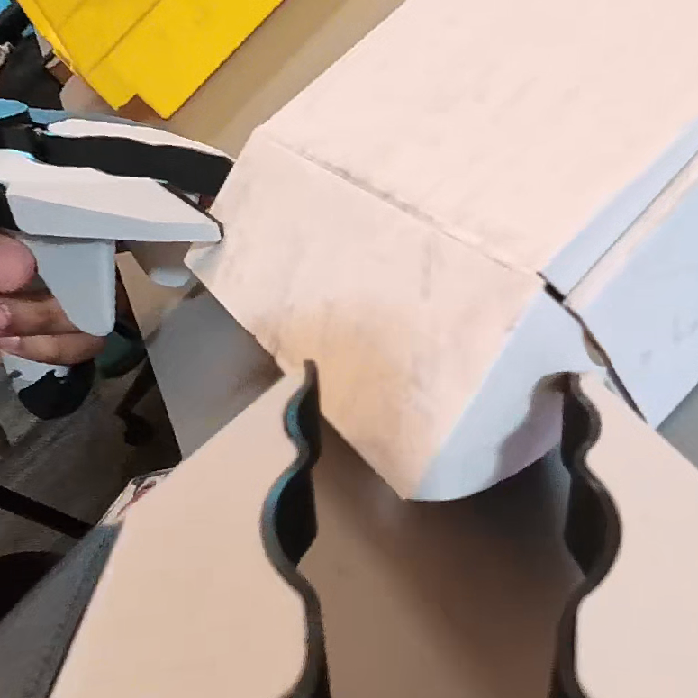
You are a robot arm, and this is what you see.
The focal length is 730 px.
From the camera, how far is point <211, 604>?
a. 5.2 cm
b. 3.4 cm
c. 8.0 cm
c
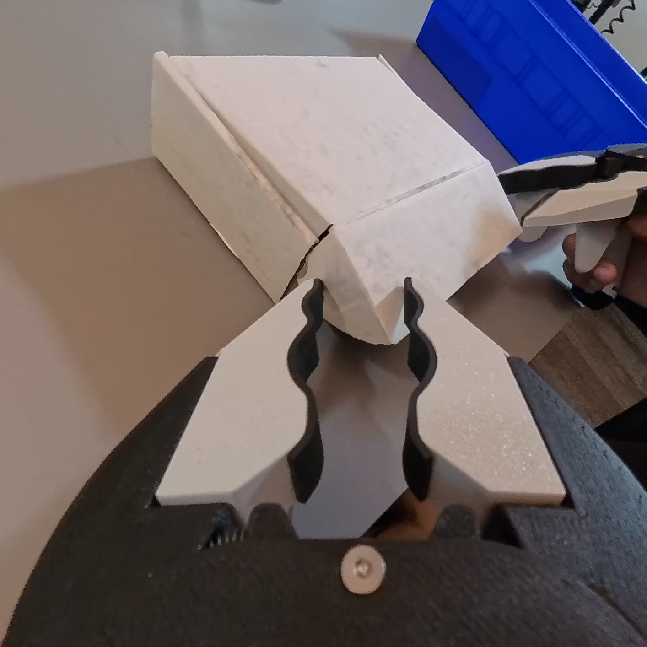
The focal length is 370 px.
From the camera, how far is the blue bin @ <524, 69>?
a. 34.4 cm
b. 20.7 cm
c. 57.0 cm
a
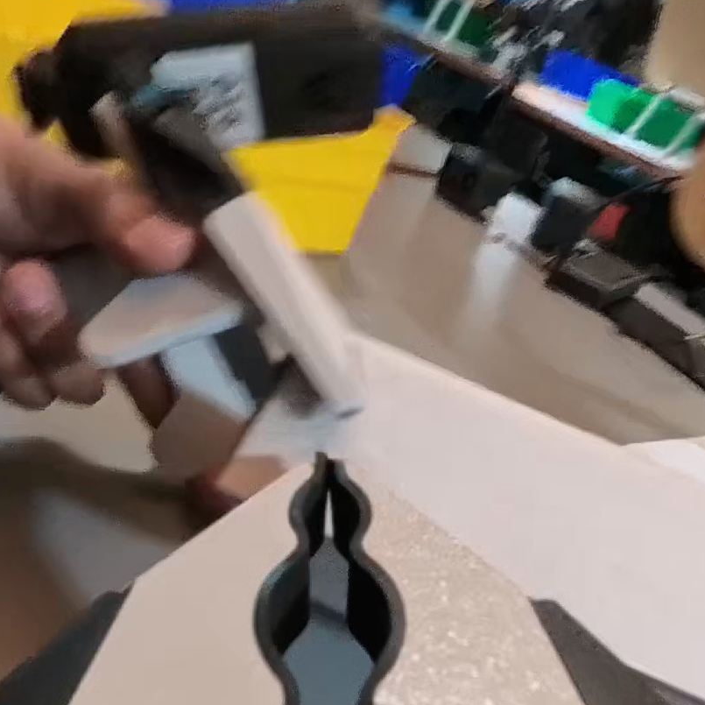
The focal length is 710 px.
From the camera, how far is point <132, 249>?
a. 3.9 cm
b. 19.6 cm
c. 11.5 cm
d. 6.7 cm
b
